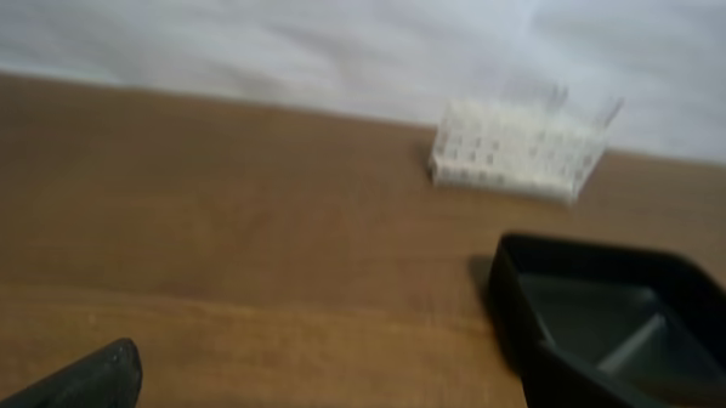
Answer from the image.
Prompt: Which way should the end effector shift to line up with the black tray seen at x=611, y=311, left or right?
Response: That's right.

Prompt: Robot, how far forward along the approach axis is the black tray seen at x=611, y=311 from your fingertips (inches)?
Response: 8.3 in from the fingertips.

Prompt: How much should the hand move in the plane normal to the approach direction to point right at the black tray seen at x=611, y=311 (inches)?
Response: You'd move 9.1 in to the right and 5.8 in down.

